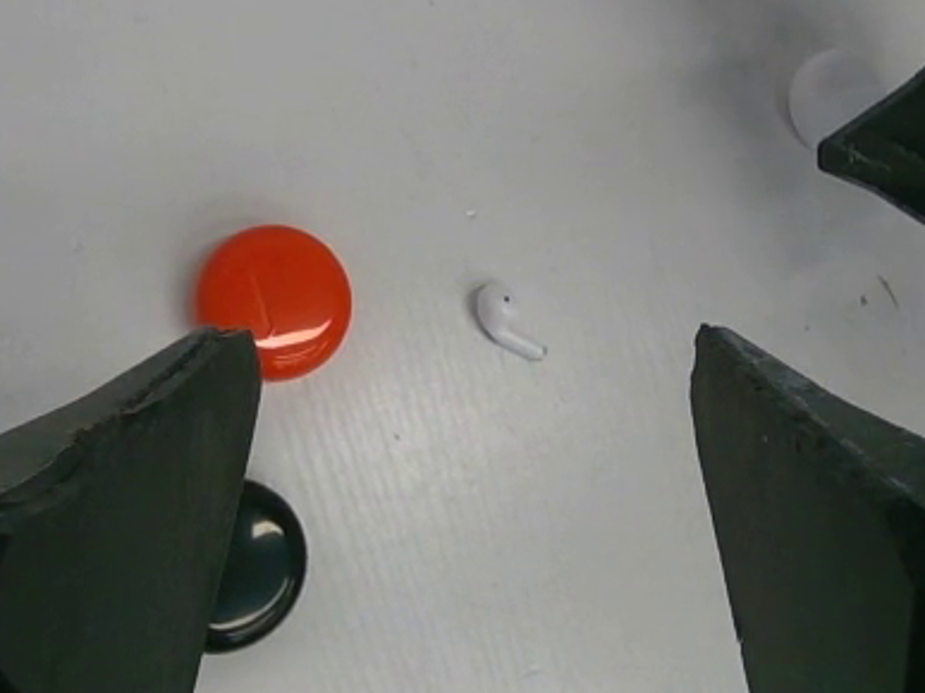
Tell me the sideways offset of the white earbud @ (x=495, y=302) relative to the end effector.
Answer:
right: 9 millimetres
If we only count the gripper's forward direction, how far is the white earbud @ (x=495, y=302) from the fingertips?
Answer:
110 millimetres
